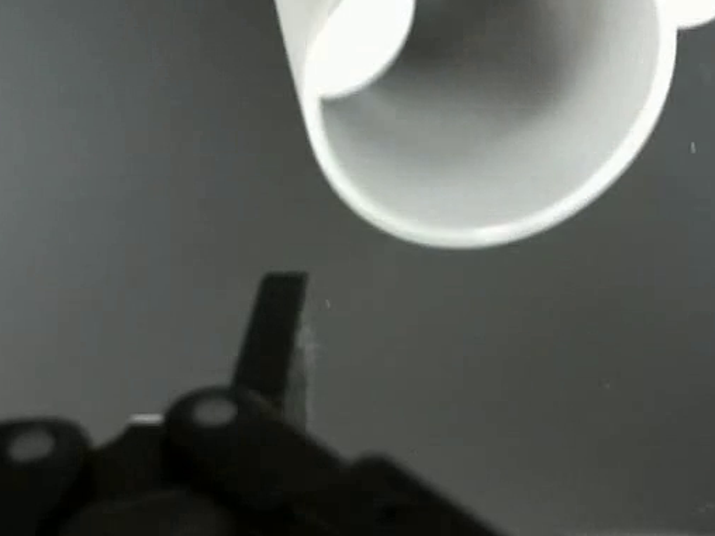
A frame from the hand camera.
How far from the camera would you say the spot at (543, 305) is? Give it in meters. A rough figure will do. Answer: 0.44 m
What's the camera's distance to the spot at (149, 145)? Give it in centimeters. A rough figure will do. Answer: 36 cm
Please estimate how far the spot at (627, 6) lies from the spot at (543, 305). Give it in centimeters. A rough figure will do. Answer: 22 cm
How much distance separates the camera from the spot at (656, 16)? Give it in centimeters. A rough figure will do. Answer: 22 cm
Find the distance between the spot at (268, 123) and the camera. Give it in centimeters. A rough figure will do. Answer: 36 cm
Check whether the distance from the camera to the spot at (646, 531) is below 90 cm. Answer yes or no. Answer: yes
